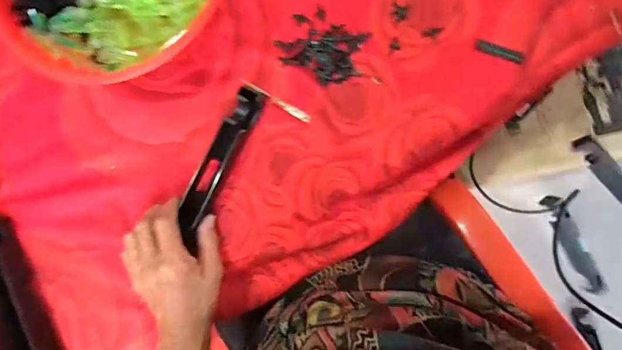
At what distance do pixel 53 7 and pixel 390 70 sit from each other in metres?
0.341

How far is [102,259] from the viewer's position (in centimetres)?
40.3

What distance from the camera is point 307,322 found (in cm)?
36.8

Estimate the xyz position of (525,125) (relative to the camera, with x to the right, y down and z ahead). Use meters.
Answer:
(0.368, -0.084, 0.658)

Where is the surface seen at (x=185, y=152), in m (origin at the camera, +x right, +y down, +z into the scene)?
(-0.131, -0.023, 0.400)

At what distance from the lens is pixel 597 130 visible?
0.642 m

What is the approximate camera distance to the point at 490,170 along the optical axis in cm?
68.5

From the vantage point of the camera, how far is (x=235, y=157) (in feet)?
1.295

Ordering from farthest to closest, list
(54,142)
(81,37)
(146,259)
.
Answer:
(54,142) → (81,37) → (146,259)

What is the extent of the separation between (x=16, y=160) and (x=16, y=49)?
0.123 meters

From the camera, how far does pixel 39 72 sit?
414 mm

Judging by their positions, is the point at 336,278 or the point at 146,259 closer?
the point at 146,259

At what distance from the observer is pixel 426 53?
1.243 ft

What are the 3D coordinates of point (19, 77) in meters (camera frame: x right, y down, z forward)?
(-0.320, -0.107, 0.421)

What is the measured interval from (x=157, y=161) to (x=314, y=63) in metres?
0.195

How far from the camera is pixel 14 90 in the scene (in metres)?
0.425

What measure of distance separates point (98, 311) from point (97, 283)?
0.028 m

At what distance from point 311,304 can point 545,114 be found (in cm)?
53.1

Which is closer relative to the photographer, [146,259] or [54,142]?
[146,259]

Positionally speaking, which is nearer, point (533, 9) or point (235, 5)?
point (533, 9)

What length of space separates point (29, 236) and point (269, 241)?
0.883ft

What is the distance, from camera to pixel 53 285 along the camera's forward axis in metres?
0.408

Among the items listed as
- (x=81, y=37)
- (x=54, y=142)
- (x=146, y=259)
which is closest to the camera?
(x=146, y=259)
